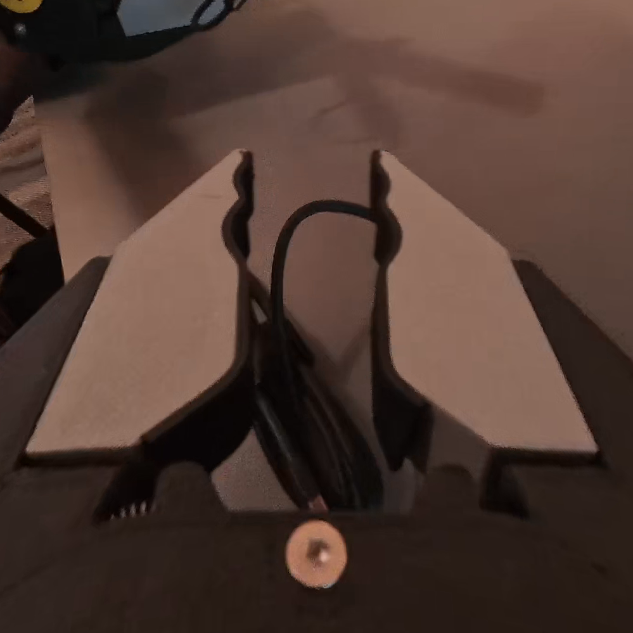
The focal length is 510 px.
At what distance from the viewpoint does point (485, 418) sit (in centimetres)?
7.1

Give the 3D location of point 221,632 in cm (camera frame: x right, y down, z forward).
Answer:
(-0.8, 2.6, 5.2)

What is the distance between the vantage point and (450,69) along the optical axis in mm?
255

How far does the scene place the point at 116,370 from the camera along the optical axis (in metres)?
0.076

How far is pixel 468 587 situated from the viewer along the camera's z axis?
0.055 meters

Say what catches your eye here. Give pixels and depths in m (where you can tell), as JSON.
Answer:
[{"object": "coiled black cable", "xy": [317, 432]}, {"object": "grey table", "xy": [628, 187], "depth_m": 0.217}]

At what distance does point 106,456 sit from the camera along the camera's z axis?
67 millimetres

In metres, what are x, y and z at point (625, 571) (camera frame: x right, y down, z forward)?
(0.032, 0.024, 0.060)

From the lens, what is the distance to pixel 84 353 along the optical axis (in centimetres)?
7.8

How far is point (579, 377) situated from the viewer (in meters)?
0.076

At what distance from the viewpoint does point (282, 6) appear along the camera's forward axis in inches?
11.67
